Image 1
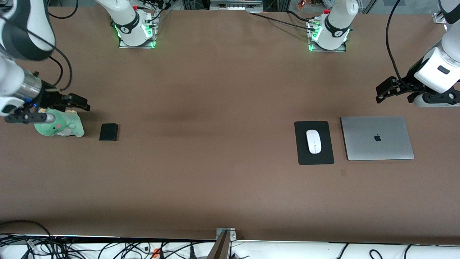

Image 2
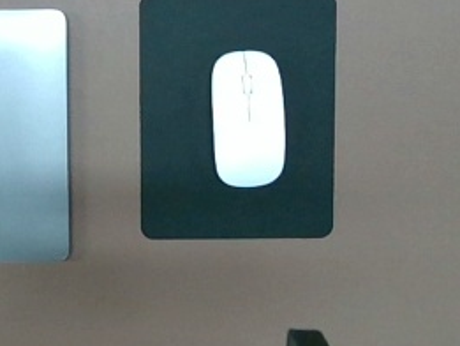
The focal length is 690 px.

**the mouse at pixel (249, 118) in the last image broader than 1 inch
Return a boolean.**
true

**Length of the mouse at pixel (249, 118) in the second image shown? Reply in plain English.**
Lengthwise, the mouse at pixel (249, 118) in the second image shown comes in at around 4.4 inches.

